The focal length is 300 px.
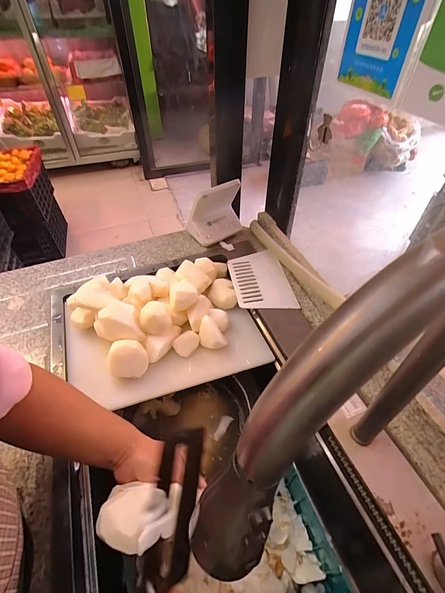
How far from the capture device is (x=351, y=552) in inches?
21.96

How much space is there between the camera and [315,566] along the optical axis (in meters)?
0.52

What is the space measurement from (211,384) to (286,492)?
25.3 cm

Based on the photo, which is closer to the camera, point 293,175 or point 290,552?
point 290,552

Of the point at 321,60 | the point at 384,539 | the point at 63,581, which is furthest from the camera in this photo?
the point at 321,60

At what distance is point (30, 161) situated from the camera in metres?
1.94

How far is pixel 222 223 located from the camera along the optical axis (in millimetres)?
779

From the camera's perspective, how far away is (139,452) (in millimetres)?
382

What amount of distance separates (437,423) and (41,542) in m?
0.53

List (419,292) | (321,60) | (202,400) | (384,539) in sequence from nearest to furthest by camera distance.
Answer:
(419,292), (384,539), (321,60), (202,400)

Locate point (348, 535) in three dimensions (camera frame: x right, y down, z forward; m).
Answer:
(0.241, 0.457, 0.576)

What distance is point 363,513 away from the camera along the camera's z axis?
0.43 meters

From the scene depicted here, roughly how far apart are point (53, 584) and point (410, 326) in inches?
18.72

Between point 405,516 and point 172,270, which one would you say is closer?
point 405,516

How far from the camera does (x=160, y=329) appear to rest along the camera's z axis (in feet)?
1.84

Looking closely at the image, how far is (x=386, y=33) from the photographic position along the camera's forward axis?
0.35m

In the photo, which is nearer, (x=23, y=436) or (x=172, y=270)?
(x=23, y=436)

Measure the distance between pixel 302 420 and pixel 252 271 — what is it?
604mm

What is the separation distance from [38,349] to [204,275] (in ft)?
1.18

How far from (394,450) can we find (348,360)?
421 millimetres

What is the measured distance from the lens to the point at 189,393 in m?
0.65

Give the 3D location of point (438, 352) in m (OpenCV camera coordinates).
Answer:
(0.185, 0.047, 0.257)

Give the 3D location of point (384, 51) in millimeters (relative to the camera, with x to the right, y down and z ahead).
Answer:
(198, -299, 366)
